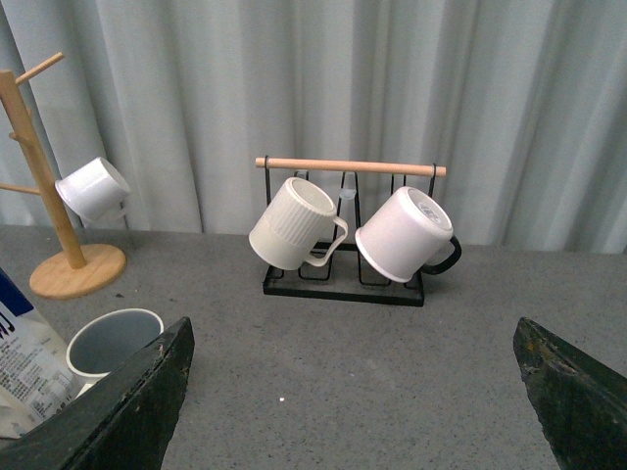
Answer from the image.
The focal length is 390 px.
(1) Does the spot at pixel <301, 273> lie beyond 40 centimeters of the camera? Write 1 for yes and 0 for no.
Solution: 1
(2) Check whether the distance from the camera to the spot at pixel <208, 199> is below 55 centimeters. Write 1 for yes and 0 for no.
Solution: 0
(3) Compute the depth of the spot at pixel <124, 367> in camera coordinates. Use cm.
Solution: That's 7.7 centimeters.
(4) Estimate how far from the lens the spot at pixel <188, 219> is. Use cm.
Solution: Its depth is about 69.6 centimeters.
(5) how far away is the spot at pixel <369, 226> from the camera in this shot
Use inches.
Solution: That's 19.2 inches.
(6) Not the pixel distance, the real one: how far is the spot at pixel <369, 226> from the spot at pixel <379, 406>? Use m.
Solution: 0.208 meters
